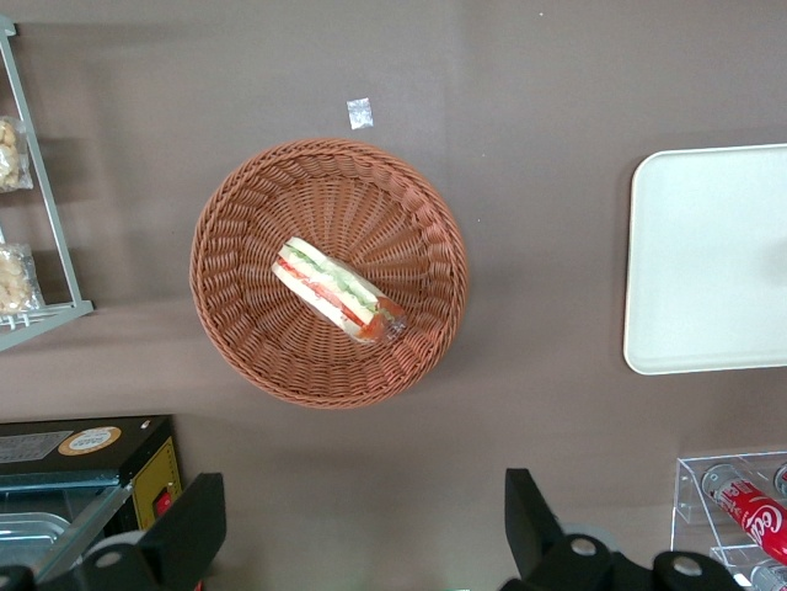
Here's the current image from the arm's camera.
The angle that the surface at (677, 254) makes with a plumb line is 90 deg.
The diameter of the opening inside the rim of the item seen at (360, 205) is 27.5 centimeters.
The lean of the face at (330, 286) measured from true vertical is 57 deg.
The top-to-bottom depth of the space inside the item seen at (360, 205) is 4.8 centimeters.
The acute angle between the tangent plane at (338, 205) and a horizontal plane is 3 deg.
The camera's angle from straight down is 13 deg.
